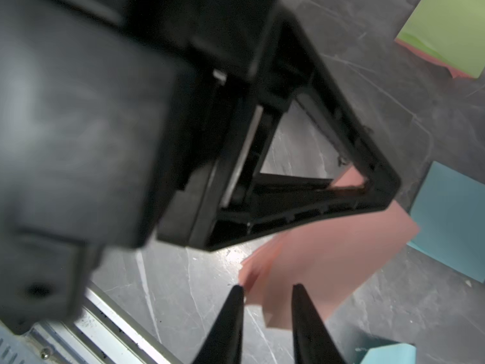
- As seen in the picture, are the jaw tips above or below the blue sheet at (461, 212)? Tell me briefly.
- The jaw tips appear below the blue sheet at (461, 212) in the picture.
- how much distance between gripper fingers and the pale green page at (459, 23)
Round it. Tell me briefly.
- Something like 27 cm.
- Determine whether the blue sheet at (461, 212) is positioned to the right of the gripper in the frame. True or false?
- true
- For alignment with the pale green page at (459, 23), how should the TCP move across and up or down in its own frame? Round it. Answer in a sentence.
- Move 18 cm to the right and 11 cm up.
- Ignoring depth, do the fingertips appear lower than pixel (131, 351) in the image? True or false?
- False.
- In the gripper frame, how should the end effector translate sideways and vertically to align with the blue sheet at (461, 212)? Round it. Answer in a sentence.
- In the gripper's own frame, pointing the fingers straight at the blue sheet at (461, 212) calls for a shift of 18 cm to the right and 3 cm down.
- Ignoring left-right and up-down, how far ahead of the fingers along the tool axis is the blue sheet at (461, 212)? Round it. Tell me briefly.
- Close to 10 cm.
